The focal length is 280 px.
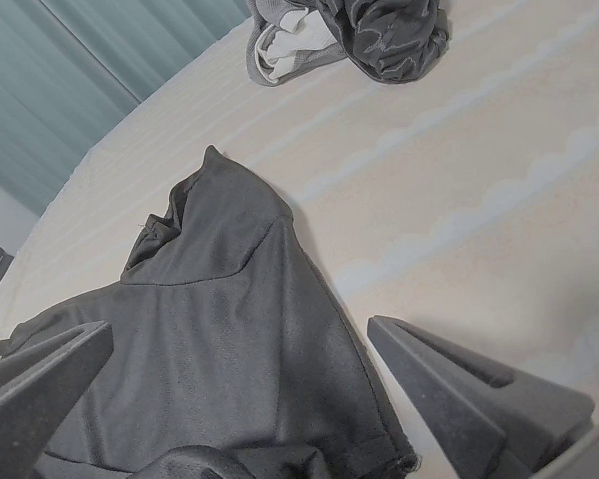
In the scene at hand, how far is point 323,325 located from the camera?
5.52 inches

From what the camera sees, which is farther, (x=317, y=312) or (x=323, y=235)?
(x=323, y=235)

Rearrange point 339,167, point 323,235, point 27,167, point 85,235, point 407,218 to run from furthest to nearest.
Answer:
point 27,167
point 85,235
point 339,167
point 323,235
point 407,218

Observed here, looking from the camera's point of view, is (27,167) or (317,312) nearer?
(317,312)

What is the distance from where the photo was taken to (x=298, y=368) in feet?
0.437

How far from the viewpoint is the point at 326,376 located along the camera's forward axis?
126mm

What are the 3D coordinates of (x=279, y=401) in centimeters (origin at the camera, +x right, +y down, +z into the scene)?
(-0.6, 7.4, 12.5)

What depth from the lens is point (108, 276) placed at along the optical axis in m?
0.287

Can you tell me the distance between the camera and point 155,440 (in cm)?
13.9

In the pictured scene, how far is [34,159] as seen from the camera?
140.4 cm

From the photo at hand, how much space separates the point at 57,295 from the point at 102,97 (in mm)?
1480

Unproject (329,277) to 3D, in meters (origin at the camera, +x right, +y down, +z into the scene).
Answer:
(0.017, 0.021, 0.160)

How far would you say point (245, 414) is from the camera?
13.2 centimetres

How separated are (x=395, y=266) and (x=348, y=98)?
0.553ft

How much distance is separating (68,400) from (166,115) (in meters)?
0.686

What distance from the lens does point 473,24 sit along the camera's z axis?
20.0cm

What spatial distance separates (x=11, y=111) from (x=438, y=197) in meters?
2.259

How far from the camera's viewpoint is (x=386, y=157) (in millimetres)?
183

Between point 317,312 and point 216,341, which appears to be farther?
point 216,341

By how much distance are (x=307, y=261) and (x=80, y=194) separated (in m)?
0.807

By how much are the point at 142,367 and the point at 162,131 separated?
0.497 metres

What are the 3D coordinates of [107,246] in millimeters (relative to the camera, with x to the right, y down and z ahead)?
(-264, 19, 339)

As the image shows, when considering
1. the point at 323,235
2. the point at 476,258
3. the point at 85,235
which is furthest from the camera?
the point at 85,235
